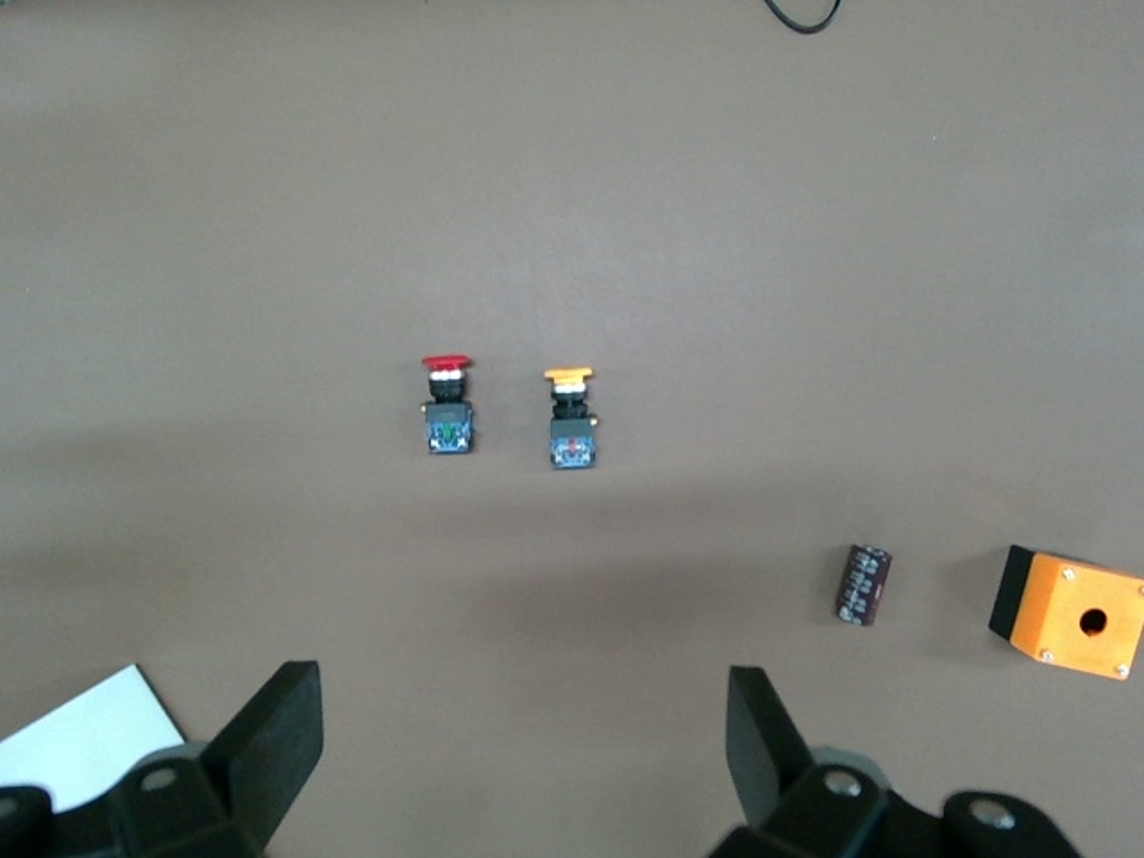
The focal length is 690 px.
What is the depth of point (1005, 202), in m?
0.555
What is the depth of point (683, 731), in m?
0.603
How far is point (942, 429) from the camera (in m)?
0.573
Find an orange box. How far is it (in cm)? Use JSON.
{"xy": [1069, 614], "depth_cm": 52.1}
